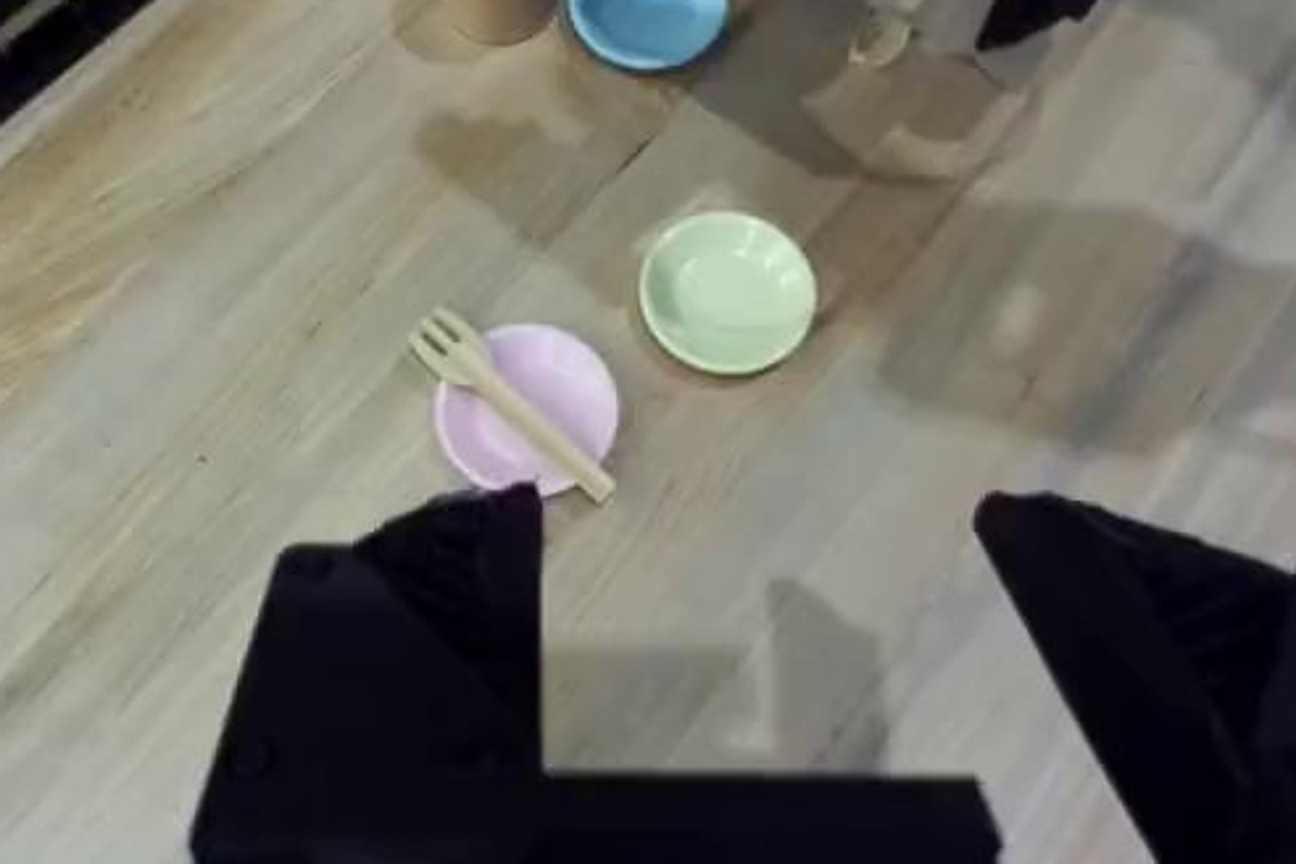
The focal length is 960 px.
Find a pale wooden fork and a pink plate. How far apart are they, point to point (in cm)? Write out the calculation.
Pale wooden fork: at (451, 346), depth ~ 41.7 cm
Pink plate: at (549, 367), depth ~ 42.5 cm
Difference across the image ~ 4.3 cm
Depth difference = 42.5 - 41.7 = 0.8 cm
Total distance = sqrt(difference across the image**2 + depth difference**2) = sqrt(4.3**2 + 0.8**2) = 4.4 cm
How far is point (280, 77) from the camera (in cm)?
47.4
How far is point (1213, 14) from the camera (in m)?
0.49
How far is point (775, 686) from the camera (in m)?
0.39
